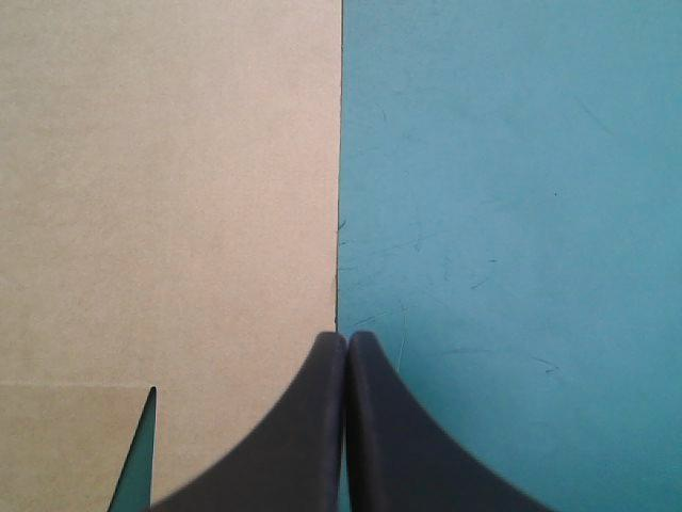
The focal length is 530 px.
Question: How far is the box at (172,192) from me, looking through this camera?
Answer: about 32.0 cm

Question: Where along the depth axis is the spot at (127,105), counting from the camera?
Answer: about 33.5 cm

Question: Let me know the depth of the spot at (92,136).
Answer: about 33.2 cm

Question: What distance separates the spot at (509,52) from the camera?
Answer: about 32.1 cm

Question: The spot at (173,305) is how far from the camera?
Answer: about 30.4 cm

